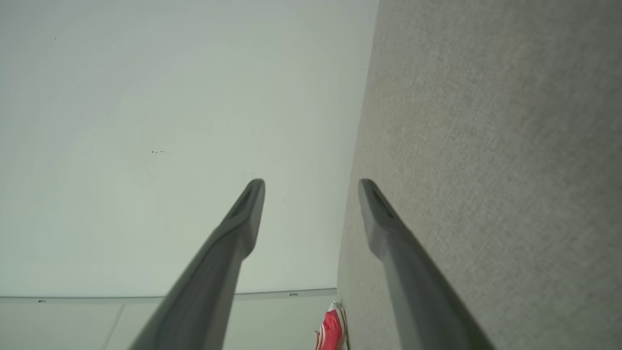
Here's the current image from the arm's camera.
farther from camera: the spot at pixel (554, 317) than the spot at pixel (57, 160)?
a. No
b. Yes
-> a
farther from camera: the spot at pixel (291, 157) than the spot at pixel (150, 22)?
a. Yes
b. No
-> a
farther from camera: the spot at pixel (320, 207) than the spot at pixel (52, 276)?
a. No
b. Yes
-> a
